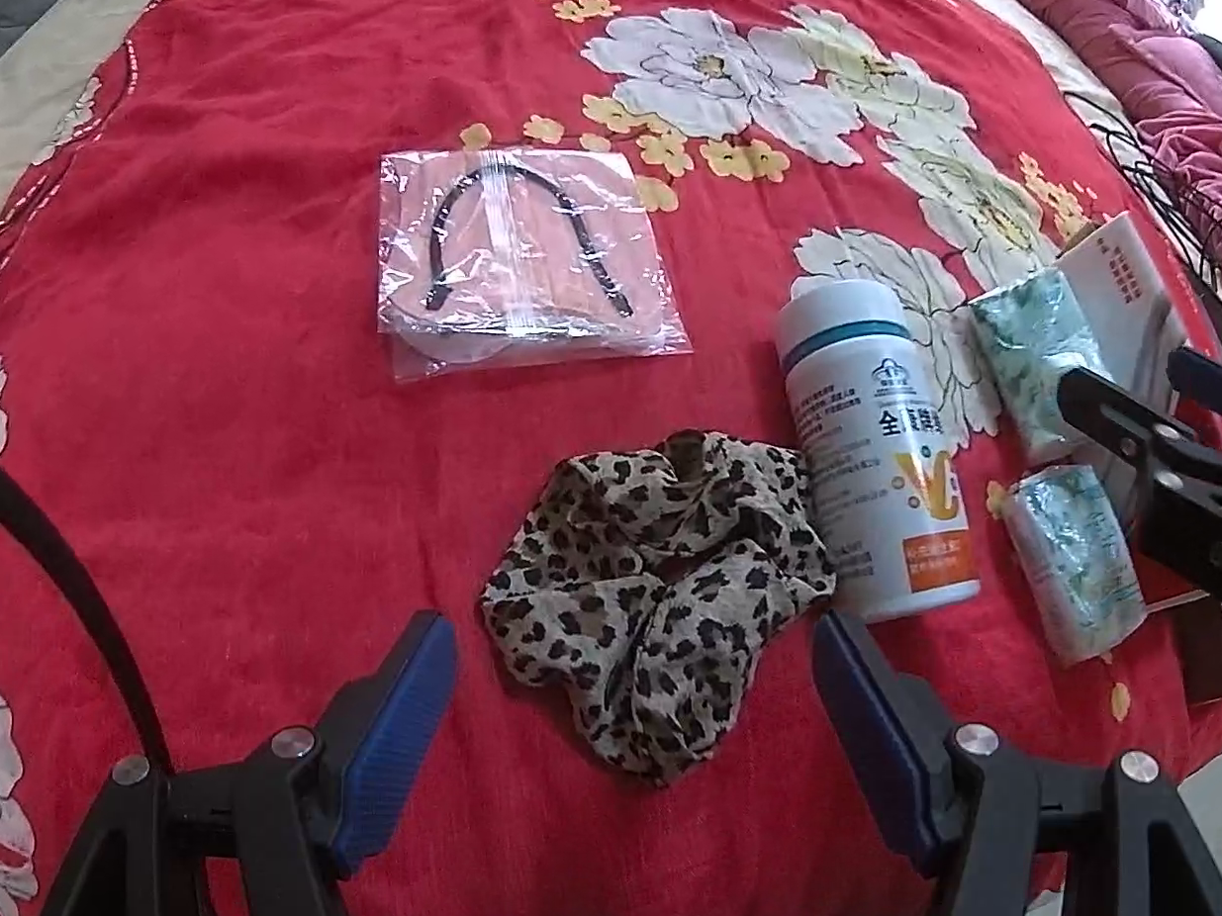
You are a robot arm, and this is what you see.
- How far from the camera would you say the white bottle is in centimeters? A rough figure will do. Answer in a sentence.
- Relative to the camera, the white bottle sits at a depth of 17 cm.
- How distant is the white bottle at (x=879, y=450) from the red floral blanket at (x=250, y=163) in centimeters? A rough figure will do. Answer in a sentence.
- As the crow flies, the red floral blanket to the white bottle is 26 cm.
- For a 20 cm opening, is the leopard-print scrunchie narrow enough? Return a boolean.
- True
